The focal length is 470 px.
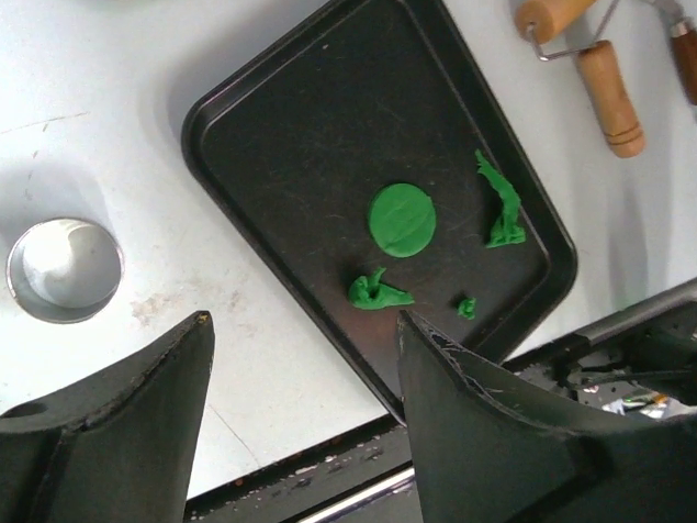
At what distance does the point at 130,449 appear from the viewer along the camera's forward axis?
7.7 cm

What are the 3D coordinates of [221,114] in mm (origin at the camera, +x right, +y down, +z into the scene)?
(-95, -109, 345)

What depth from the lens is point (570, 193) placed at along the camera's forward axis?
49.1cm

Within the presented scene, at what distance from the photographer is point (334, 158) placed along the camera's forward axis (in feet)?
1.27

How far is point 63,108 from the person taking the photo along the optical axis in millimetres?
304

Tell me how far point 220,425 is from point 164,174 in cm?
20.7

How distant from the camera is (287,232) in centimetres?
37.9

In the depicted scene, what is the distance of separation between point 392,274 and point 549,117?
218mm

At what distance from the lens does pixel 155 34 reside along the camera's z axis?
321 mm

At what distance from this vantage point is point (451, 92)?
42.1 cm

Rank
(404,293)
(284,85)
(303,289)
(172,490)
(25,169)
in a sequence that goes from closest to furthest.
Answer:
(172,490) → (25,169) → (284,85) → (303,289) → (404,293)

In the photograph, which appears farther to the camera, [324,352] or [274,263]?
[324,352]

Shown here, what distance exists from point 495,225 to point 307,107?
0.21 metres

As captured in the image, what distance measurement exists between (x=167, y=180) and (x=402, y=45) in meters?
0.22

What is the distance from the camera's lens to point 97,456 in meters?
0.07

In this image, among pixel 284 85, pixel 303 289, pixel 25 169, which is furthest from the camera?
pixel 303 289

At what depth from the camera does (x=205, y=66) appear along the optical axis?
1.104 feet

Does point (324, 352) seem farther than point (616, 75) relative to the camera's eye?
No

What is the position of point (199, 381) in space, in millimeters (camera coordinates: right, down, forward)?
(-41, 33, 125)

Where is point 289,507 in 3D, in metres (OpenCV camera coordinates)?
(-0.053, 0.219, 0.415)

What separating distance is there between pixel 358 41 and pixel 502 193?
186 mm

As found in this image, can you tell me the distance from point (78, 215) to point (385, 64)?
0.875 ft

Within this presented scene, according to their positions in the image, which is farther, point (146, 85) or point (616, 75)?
point (616, 75)
